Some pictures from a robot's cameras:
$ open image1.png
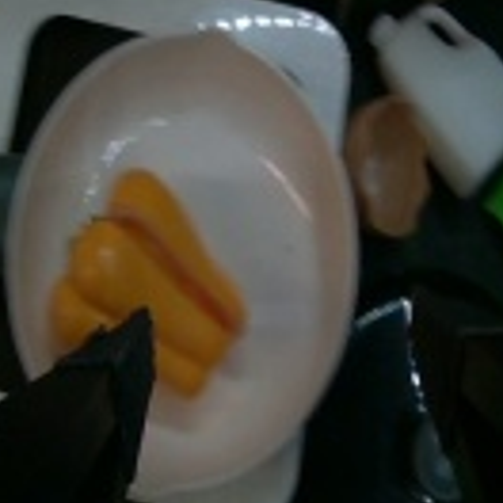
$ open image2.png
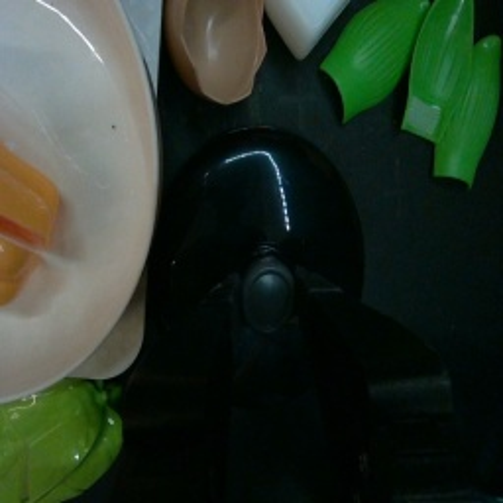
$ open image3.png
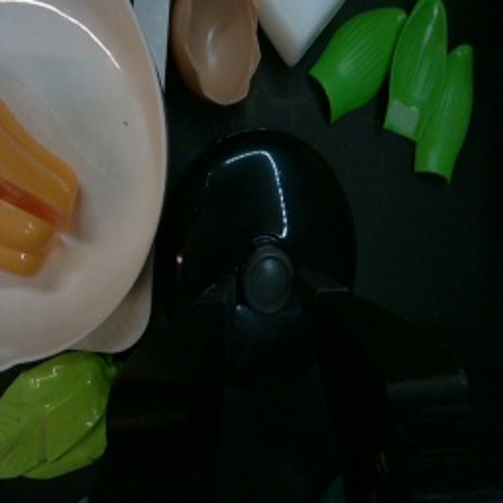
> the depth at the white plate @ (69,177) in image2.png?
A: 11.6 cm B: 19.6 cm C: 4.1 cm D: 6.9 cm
A: 11.6 cm
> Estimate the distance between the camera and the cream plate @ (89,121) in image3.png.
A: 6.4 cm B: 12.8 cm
B: 12.8 cm
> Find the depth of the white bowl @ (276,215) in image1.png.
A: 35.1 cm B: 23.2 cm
B: 23.2 cm
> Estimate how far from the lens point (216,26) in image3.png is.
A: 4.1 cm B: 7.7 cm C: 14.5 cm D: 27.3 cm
C: 14.5 cm
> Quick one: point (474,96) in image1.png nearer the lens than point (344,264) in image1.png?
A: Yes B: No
B: No
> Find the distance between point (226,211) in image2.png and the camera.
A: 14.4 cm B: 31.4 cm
A: 14.4 cm
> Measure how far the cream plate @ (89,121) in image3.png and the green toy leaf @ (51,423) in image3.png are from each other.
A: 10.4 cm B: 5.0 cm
A: 10.4 cm
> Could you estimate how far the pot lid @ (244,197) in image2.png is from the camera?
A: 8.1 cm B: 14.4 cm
B: 14.4 cm
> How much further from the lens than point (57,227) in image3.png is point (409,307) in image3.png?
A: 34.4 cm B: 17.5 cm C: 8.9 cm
C: 8.9 cm
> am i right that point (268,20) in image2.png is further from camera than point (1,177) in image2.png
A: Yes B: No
A: Yes
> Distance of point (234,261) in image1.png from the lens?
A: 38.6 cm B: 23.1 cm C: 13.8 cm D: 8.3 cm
B: 23.1 cm
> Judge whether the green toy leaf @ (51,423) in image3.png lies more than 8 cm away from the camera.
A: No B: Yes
B: Yes
